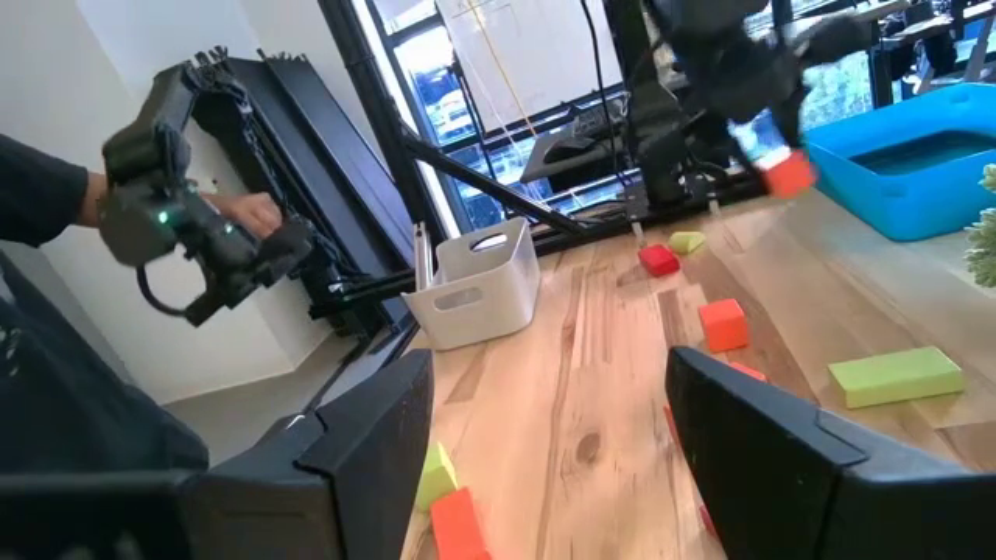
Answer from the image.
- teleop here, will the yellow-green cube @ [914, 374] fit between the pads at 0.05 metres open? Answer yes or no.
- Yes
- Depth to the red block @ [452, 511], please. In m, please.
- 0.329 metres
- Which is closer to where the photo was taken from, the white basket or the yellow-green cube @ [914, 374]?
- The yellow-green cube
